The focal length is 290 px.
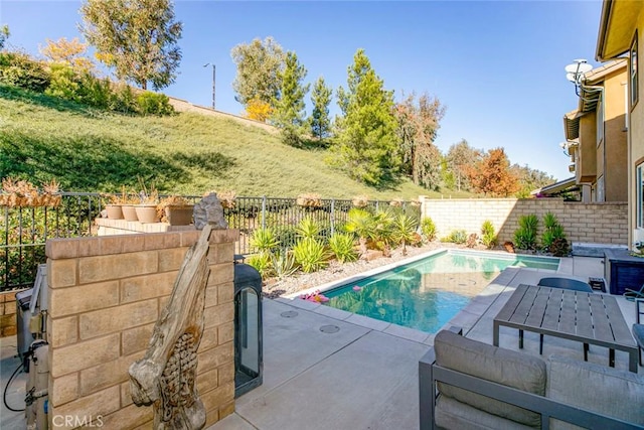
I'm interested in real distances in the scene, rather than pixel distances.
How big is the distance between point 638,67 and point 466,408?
28.7 feet

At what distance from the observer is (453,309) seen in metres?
5.89

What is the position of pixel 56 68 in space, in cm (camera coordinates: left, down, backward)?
(1272, -700, -1405)

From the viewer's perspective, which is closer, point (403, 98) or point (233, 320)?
point (233, 320)

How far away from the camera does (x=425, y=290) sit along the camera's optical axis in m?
7.16

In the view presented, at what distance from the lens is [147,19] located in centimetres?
1855

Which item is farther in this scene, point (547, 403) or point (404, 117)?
point (404, 117)

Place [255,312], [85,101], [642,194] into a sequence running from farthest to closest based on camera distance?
[85,101] → [642,194] → [255,312]

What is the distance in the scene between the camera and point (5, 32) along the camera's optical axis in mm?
12797

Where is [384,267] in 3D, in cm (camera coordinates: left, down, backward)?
(-179, 149, -835)

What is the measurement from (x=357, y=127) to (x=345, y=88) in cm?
364

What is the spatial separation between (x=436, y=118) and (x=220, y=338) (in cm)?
2713

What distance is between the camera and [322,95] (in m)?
25.7

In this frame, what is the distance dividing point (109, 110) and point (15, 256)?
44.7 feet

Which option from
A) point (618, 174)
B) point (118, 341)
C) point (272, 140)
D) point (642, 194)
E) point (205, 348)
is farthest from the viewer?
point (272, 140)

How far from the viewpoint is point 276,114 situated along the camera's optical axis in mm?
24094

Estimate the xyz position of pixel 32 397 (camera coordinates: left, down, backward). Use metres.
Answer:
(1.78, 1.12, -1.80)

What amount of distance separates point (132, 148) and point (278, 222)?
24.1 ft

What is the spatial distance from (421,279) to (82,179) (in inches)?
402

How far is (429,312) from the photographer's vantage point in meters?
5.77

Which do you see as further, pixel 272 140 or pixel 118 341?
pixel 272 140

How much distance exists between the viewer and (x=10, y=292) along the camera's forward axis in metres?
3.64

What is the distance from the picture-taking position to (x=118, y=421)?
1701mm
